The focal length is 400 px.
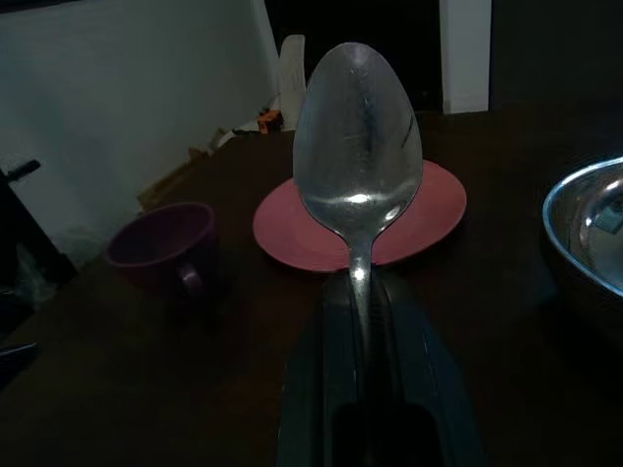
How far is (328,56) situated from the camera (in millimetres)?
131

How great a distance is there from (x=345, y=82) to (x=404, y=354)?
9.1 centimetres

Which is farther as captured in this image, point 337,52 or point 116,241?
point 116,241

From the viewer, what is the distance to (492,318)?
27.1 cm

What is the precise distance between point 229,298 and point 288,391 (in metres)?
0.28

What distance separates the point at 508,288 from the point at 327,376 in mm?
260

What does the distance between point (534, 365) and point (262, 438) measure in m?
0.17

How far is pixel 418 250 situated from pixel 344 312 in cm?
25.8

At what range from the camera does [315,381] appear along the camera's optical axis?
0.229 ft

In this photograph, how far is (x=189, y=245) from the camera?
298 mm

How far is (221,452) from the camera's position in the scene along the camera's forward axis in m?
0.23

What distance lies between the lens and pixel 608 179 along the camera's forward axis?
0.26 metres

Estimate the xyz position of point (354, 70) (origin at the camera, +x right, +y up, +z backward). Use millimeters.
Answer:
(14, 53, -128)

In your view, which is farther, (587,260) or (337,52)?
(587,260)

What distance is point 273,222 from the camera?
414 millimetres

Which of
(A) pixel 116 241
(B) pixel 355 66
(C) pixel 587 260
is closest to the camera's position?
(B) pixel 355 66

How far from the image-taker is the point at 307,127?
0.14 m

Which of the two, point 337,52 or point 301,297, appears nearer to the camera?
point 337,52

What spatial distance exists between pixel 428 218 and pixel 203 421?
0.25 m

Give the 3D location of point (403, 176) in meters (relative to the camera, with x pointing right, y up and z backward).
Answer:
(0.031, 0.019, -0.132)

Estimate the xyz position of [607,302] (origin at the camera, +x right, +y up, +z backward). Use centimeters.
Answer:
(13.6, -3.2, -18.1)

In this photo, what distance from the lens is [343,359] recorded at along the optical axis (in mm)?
73

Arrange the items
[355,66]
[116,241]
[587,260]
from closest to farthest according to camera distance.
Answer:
1. [355,66]
2. [587,260]
3. [116,241]
